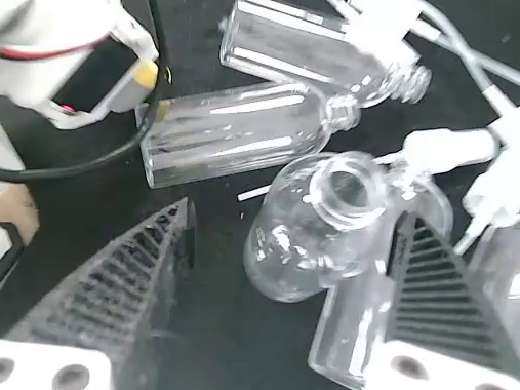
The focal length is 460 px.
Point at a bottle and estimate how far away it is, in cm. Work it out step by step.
Position in the image: (264, 125)
Opposite edges: (242, 87), (257, 168)
Span in pixels = √((257 - 242)² + (168 - 87)²) = 82 px
True span ≈ 4.2 cm
Distance from the camera = focal length × true span / span in pixels = 460 × 4.2 / 82 = 23.6 cm
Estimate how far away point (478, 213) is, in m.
0.23
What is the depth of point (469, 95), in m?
0.27
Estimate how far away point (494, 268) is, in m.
0.20
